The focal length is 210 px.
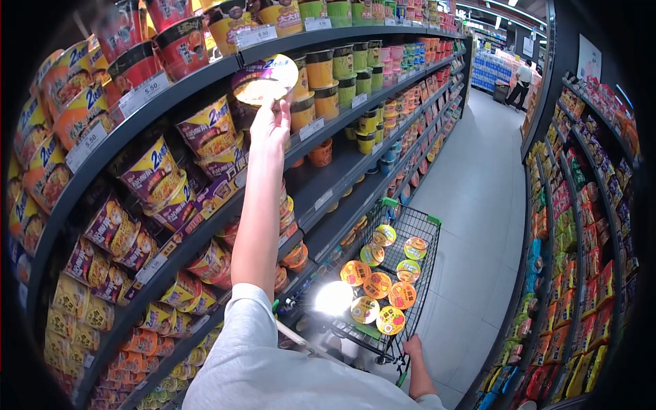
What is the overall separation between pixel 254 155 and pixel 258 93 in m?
0.155

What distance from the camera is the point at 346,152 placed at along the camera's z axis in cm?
107.3

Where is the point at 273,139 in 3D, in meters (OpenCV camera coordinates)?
(-0.078, -0.108, 0.303)

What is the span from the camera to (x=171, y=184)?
0.340 meters

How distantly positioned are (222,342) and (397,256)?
3.871 ft

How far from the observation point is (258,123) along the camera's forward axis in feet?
0.995

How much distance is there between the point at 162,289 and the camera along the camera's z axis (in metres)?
0.401

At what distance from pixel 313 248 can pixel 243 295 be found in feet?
2.486

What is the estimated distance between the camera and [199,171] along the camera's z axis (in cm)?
51.3

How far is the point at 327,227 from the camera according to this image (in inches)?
44.40

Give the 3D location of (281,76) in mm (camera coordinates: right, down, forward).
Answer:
(-88, -271, 355)

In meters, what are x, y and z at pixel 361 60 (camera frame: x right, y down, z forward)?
(0.136, -0.549, 0.616)

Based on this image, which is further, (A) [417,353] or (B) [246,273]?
(A) [417,353]

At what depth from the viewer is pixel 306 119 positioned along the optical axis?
563 mm

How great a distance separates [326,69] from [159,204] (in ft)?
1.832

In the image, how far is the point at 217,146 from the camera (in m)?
0.385

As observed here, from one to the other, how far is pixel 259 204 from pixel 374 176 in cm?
113.9

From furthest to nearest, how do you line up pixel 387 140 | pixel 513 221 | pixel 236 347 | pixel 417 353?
pixel 513 221
pixel 387 140
pixel 417 353
pixel 236 347

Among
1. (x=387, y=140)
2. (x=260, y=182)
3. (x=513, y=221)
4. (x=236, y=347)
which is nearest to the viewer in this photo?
(x=236, y=347)

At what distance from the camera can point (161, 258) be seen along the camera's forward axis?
36.5 centimetres

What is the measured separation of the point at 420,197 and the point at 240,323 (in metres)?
2.039

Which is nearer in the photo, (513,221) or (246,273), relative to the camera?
(246,273)

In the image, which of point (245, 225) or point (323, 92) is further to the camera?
point (323, 92)
